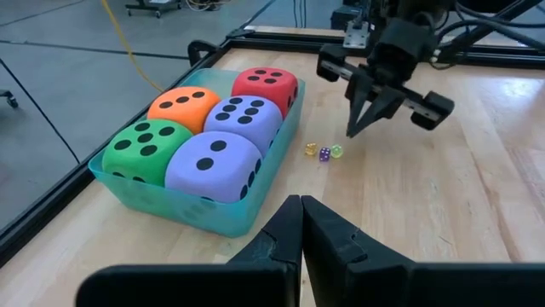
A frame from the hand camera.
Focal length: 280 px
Suppose the green die near 140,149 and the red die near 267,82 switched positions. On which side of the green die near 140,149 would the red die near 267,82 then be, left or right?
A: left
B: right
A: left
If the photo were rotated 180 degrees, which side of the green die near 140,149 would the red die near 267,82 be on, right or left?
A: right
B: left
B: left
